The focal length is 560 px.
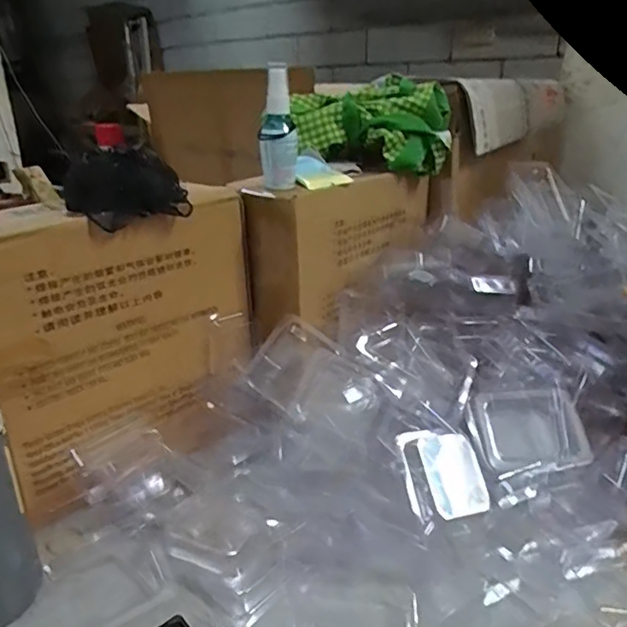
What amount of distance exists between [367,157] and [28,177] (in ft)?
7.134

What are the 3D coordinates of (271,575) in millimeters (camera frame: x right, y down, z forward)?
(-34, 211, 452)

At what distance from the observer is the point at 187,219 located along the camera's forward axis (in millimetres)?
541

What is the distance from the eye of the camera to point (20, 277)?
446 millimetres

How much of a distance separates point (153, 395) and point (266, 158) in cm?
27.1

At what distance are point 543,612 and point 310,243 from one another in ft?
1.282

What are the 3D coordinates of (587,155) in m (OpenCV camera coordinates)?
(0.460, -0.266, 0.944)

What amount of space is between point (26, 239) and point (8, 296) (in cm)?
4.9

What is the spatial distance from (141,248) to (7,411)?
0.179 m

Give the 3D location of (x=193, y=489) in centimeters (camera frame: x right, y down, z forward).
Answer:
(-11.4, 16.7, 53.4)

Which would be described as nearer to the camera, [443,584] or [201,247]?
[443,584]

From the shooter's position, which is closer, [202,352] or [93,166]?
[93,166]

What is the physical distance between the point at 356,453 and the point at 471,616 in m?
0.172

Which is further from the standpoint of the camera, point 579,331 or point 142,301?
point 579,331

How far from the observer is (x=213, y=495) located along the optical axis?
0.539 m

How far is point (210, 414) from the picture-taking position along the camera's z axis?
2.057 feet

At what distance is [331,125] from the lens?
2.301 ft

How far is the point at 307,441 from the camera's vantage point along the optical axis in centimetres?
56.4

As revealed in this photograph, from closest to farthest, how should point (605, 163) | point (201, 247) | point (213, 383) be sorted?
1. point (201, 247)
2. point (213, 383)
3. point (605, 163)

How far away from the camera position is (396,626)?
0.417 metres

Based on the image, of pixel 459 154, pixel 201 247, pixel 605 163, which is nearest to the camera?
pixel 201 247

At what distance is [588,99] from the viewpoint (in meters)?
0.925

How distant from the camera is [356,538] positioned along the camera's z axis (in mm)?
487
